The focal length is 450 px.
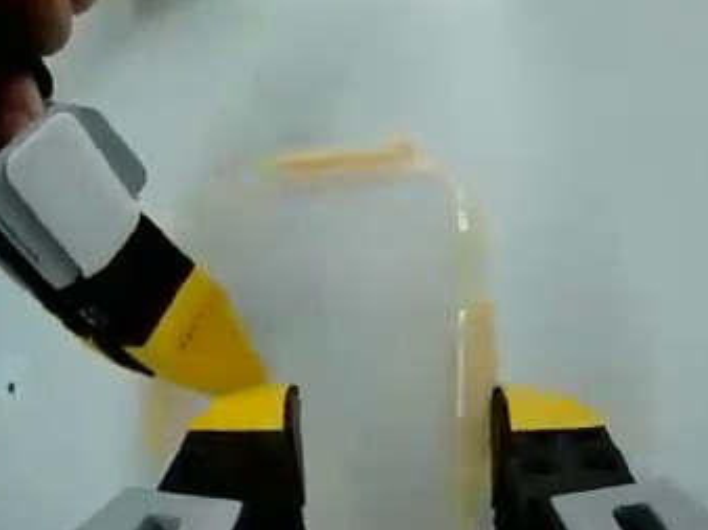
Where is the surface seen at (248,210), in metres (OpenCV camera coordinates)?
(-0.065, -0.032, 0.266)

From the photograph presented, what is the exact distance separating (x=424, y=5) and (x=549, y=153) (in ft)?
0.554

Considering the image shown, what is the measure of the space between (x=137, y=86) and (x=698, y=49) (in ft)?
1.592

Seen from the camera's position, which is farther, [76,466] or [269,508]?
[76,466]

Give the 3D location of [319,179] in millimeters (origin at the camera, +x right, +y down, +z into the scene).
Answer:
(-21, -50, 258)

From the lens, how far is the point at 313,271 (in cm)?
23.5

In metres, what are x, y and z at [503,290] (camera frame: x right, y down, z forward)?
(0.069, 0.013, 0.198)

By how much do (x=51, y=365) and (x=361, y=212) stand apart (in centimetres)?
25.9

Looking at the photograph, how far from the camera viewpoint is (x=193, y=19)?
1.327 feet

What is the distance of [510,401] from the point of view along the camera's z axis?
0.099 m

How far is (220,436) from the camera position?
8.2 centimetres

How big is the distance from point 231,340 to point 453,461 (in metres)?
0.119

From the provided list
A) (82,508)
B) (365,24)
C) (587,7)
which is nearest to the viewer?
(82,508)

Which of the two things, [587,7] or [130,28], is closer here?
[587,7]

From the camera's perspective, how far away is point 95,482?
0.736 feet

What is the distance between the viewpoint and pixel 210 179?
289 millimetres

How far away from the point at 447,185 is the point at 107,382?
242 millimetres

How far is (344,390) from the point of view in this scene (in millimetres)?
205

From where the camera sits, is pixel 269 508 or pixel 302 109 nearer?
pixel 269 508

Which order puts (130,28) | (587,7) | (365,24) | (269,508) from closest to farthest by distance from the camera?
(269,508) → (587,7) → (365,24) → (130,28)

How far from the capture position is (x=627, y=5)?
0.233 m

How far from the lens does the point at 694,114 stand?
0.625ft
